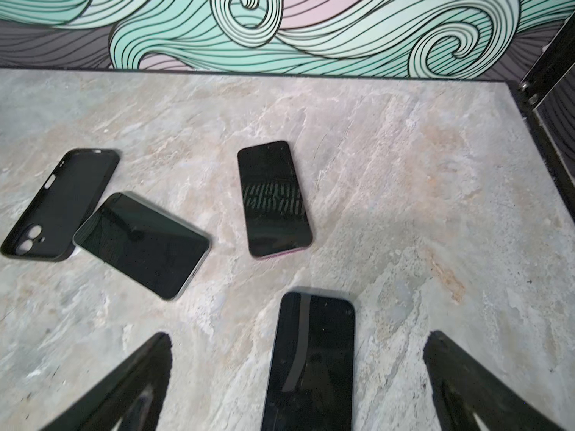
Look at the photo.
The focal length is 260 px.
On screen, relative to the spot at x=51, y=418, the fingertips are higher.
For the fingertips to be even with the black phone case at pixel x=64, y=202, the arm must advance 227 millimetres.
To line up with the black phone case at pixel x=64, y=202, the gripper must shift left.
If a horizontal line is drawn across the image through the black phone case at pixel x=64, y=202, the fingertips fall below it.
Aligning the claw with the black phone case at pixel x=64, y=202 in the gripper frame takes 287 millimetres to the left and 59 millimetres down.
